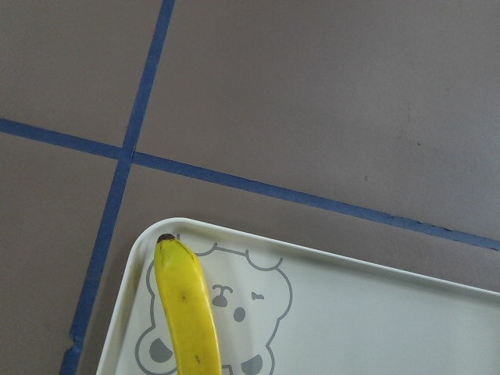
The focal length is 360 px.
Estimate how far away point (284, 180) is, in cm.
30.9
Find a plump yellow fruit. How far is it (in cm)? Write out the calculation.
Pixel: (183, 289)
Endpoints: (165, 311), (209, 300)
Apparent size = √((209 - 165)² + (311 - 300)²) = 45 px
Actual size ≈ 2.9 cm
Depth = focal length × actual size / apparent size = 360 × 2.9 / 45 = 23.2 cm
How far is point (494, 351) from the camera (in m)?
0.330
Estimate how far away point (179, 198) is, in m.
0.282
